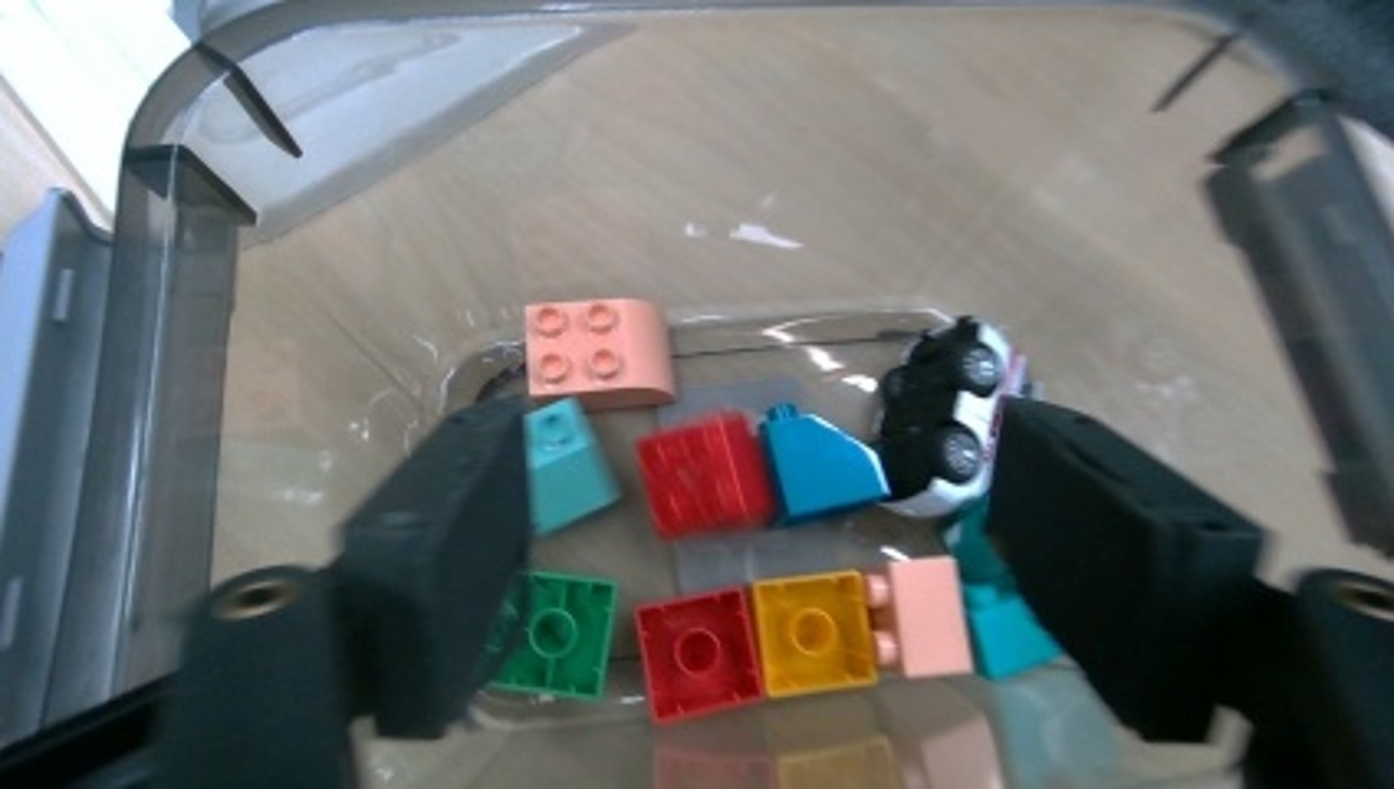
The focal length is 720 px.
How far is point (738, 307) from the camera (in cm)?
26.4
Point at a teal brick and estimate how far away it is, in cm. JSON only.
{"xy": [570, 465], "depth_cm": 21.1}
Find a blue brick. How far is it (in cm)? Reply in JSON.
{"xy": [817, 465], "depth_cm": 21.0}
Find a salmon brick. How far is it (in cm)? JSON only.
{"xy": [600, 350], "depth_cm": 22.6}
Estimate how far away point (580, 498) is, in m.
0.21
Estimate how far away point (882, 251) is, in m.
0.28
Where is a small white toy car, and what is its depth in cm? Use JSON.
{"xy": [945, 415], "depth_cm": 21.3}
